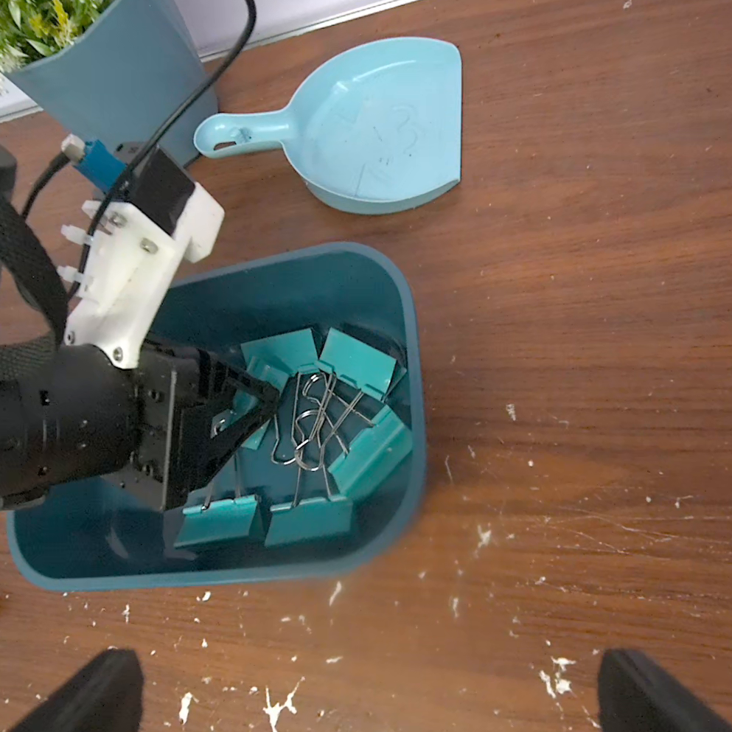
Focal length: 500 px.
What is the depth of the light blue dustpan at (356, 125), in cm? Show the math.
Actual size ≈ 20.4 cm
Edge pixels: (199, 125), (461, 125)
Apparent size = 461 - 199 = 262 px
Depth = focal length × actual size / apparent size = 500 × 20.4 / 262 = 38.9 cm
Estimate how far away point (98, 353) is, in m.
0.220
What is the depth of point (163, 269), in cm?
22.8
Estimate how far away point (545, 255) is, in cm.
31.4
